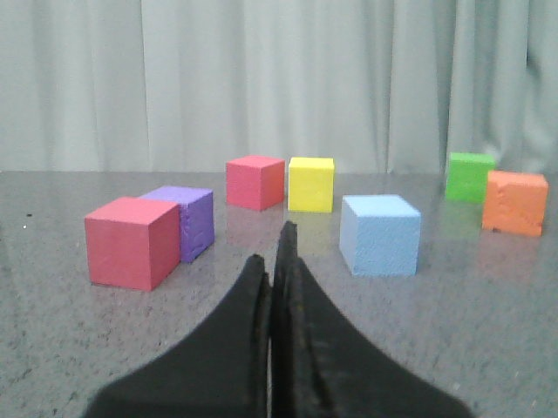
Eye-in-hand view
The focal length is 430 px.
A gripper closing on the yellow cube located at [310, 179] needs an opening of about 6cm.
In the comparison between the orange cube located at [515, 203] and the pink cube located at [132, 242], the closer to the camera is the pink cube.
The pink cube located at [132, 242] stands 6cm high.
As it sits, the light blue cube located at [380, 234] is 6cm tall.
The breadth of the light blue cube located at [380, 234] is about 8cm.
